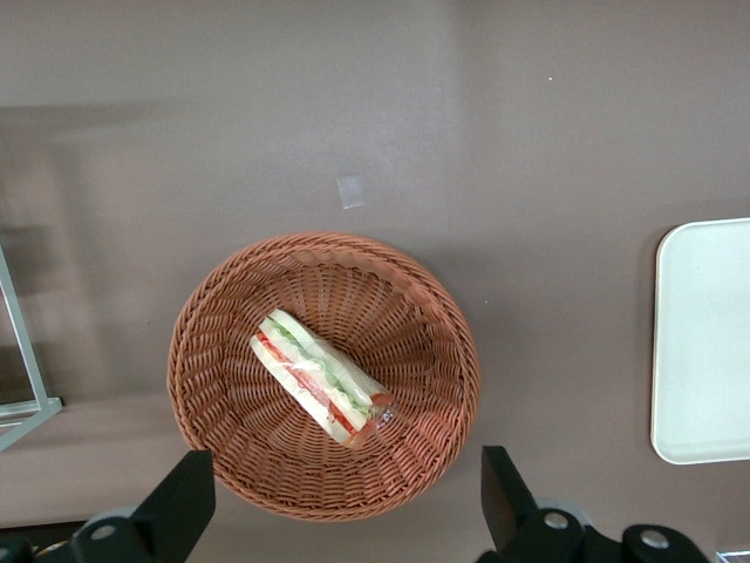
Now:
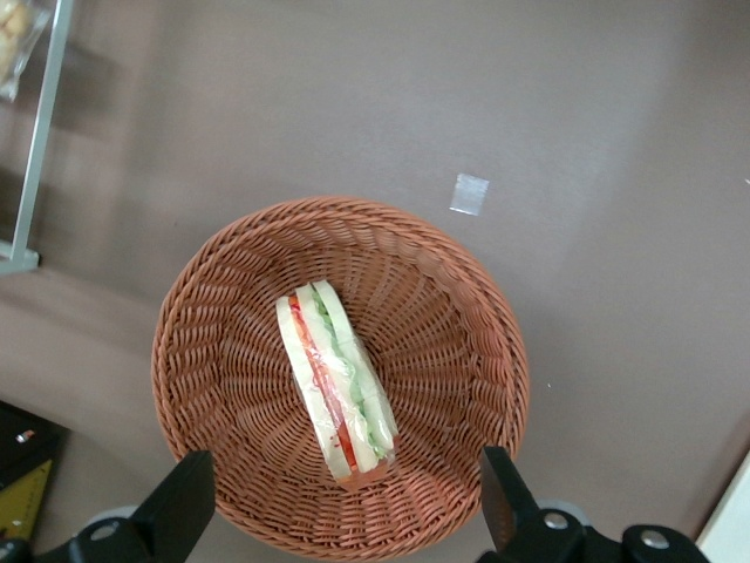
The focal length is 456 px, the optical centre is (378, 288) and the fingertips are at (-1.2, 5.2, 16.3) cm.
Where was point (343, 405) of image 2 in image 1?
[325, 391]
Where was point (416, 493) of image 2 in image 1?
[427, 430]
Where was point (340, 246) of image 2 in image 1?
[276, 278]
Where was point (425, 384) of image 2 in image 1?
[392, 347]
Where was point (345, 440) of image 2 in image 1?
[338, 415]
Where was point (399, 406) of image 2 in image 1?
[381, 373]
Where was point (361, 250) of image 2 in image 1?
[293, 273]
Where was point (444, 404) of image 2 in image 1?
[414, 354]
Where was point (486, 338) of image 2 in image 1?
[414, 291]
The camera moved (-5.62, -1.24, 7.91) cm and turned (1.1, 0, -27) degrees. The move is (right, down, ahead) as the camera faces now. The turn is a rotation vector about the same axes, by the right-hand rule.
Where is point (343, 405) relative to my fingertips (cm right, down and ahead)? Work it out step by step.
Match in image 1: (325, 391)
Lens distortion: small
With the camera's turn undone = (325, 391) rotated by (-1.1, 0, 27) degrees = (282, 364)
Shift in x = 282 − 343 = -61 px
Pixels from centre = 282 − 378 = -96 px
Depth = (focal length × move right − pixels from centre × move ahead) ÷ shift = (456 × (-5.62) − (-96) × 7.91) ÷ (-61) = (-2562.72 − (-759.36)) ÷ (-61) = -1803.36 ÷ (-61) = 29.6 cm
Right of the camera = (x − centre x) × depth ÷ focal length = (343 − 378) × 29.6 ÷ 456 = -2.3 cm
Down from the camera = (y − centre y) × depth ÷ focal length = (405 − 288) × 29.6 ÷ 456 = 7.6 cm
Offset = (right, down, depth) − fingertips = (-2.3, 7.6, 29.6) − (-1.2, 5.2, 16.3) = (-1.1, 2.4, 13.3) cm
Between the fingers? no
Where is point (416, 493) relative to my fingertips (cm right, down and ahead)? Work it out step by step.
Match in image 1: (427, 430)
Lens distortion: small
With the camera's turn undone = (427, 430) rotated by (-1.1, 0, 27) degrees = (355, 446)
Shift in x = 355 − 416 = -61 px
Pixels from centre = 355 − 378 = -23 px
Depth = (focal length × move right − pixels from centre × move ahead) ÷ shift = (456 × (-5.62) − (-23) × 7.91) ÷ (-61) = (-2562.72 − (-181.93)) ÷ (-61) = -2380.79 ÷ (-61) = 39.0 cm
Right of the camera = (x − centre x) × depth ÷ focal length = (416 − 378) × 39.0 ÷ 456 = 3.2 cm
Down from the camera = (y − centre y) × depth ÷ focal length = (493 − 288) × 39.0 ÷ 456 = 17.5 cm
Offset = (right, down, depth) − fingertips = (3.2, 17.5, 39.0) − (-1.2, 5.2, 16.3) = (4.4, 12.3, 22.7) cm
Between the fingers? no
